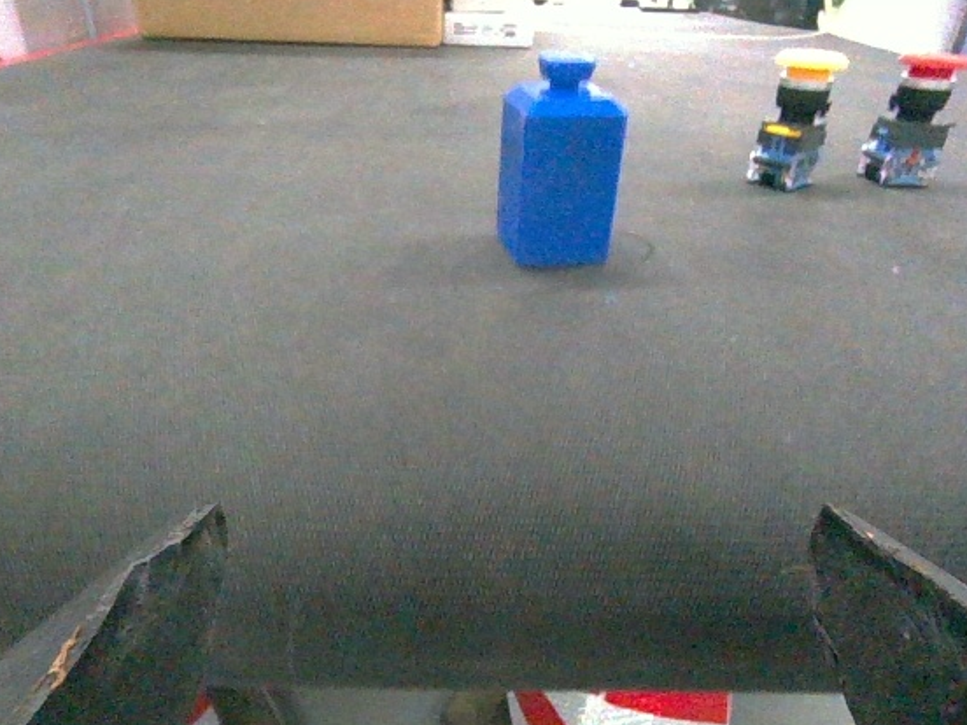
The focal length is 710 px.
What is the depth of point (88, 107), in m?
0.635
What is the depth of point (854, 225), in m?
0.394
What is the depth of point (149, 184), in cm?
44.0
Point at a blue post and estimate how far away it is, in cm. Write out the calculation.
Position in the image: (563, 125)
Endpoints: (557, 264), (567, 53)
Apparent size = sqrt((567 - 557)^2 + (264 - 53)^2) = 211 px
Real size: about 9.2 cm
Distance = focal length * real size / apparent size = 710 * 9.2 / 211 = 31.0 cm
